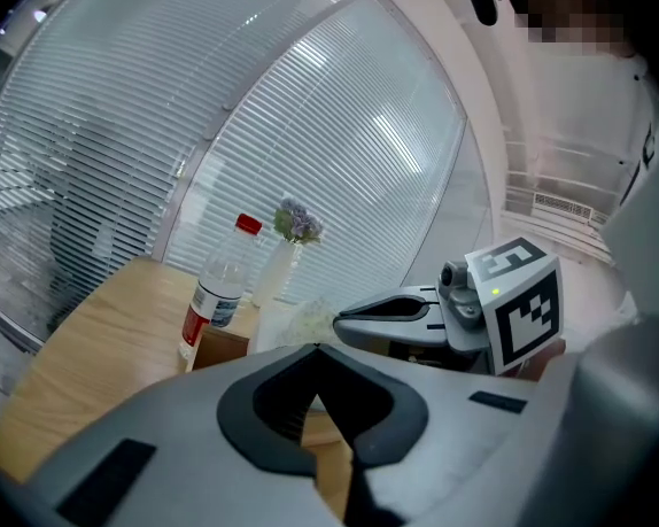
> The spot at 180,346 is it farther from camera than the spot at 417,153? Write 1 for yes and 0 for no.
0
> Can you tell how far the spot at 450,190 is from the camera? Use centimeters.
93.8cm
> depth check: the spot at 190,159 vs the spot at 297,283, which is farther
the spot at 297,283
> Check whether the distance from the camera to the spot at 299,291 exceeds 100cm. Write 1 for yes and 0 for no.
0
> How far from the camera would you say the spot at 292,292 is? Use centimeters.
63.3cm
